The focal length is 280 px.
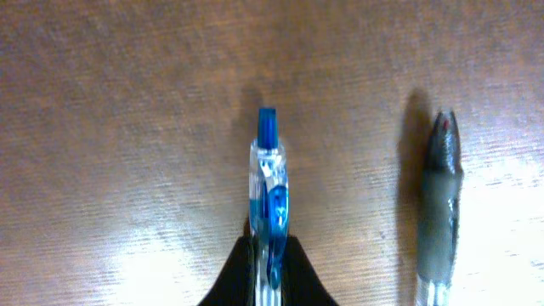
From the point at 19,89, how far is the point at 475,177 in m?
0.146

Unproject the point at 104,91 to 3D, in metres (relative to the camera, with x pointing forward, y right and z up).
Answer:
(0.082, -0.051, 0.019)

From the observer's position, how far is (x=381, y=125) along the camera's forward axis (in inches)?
3.35

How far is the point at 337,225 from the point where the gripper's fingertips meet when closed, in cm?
2.5

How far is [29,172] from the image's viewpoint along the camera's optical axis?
0.091 meters

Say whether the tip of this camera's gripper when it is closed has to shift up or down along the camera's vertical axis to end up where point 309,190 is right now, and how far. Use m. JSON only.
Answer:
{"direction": "up", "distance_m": 0.021}

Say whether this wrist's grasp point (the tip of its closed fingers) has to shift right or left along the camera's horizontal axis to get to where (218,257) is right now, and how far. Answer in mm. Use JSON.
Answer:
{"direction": "left", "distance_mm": 19}

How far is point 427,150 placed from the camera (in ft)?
0.275

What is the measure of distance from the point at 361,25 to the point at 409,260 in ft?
0.273

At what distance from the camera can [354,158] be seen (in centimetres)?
8.8

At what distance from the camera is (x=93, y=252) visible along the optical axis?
101mm

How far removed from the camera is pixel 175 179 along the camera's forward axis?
91 millimetres

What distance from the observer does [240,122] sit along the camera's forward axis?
85 millimetres

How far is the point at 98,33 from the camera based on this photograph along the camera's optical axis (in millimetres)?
77

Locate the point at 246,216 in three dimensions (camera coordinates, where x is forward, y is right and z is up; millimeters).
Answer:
(95, -9, -22)

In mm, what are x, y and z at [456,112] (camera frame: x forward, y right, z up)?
(83, 56, 13)

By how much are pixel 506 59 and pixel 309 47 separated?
2.23 inches

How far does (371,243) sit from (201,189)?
0.063 m

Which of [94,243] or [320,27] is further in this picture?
[94,243]

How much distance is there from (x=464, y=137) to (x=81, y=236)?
0.441 ft

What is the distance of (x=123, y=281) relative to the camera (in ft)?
0.345

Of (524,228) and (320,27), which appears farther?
(524,228)

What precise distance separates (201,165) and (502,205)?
0.103 metres

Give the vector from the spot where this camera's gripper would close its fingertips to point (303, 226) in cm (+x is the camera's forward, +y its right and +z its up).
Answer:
(0.2, 1.2, 0.8)
